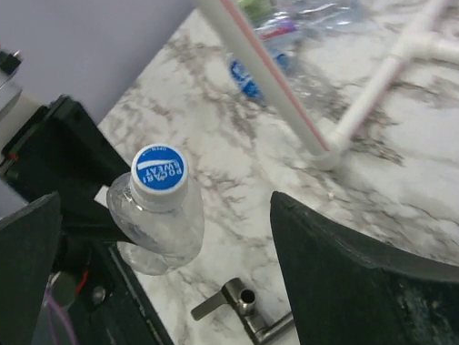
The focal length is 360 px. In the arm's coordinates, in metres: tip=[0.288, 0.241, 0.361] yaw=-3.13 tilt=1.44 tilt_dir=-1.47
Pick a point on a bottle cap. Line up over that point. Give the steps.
Bottle cap: pixel (158, 183)
Going straight down, the gripper lands at: (349, 302)
Error right in the picture ≈ -0.017 m
Error up in the picture ≈ 0.019 m
Picture right, in the arm's axes = (cos(yaw), sin(yaw)) = (cos(-3.13), sin(-3.13)) = (-1.000, -0.012)
Picture up, in the arm's axes = (-sin(yaw), cos(yaw)) = (0.012, -1.000)
Move = error right * picture right + error up * picture up = -0.017 * (-1.000, -0.012) + 0.019 * (0.012, -1.000) = (0.017, -0.019) m
New position = tip + move = (0.288, 0.241) + (0.017, -0.019) = (0.305, 0.222) m
Length of the move = sqrt(0.017^2 + (-0.019)^2) = 0.025 m
Lined up already (within 0.02 m)? 0.025 >= 0.02, so no
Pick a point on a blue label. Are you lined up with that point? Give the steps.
Blue label: pixel (160, 164)
Going straight down, the gripper lands at: (349, 302)
Error right in the picture ≈ -0.015 m
Error up in the picture ≈ 0.029 m
Picture right, in the arm's axes = (cos(yaw), sin(yaw)) = (cos(-3.13), sin(-3.13)) = (-1.000, -0.012)
Picture up, in the arm's axes = (-sin(yaw), cos(yaw)) = (0.012, -1.000)
Move = error right * picture right + error up * picture up = -0.015 * (-1.000, -0.012) + 0.029 * (0.012, -1.000) = (0.015, -0.029) m
New position = tip + move = (0.288, 0.241) + (0.015, -0.029) = (0.303, 0.212) m
Length of the move = sqrt(0.015^2 + (-0.029)^2) = 0.033 m
Lined up (within 0.02 m)? 0.033 >= 0.02, so no
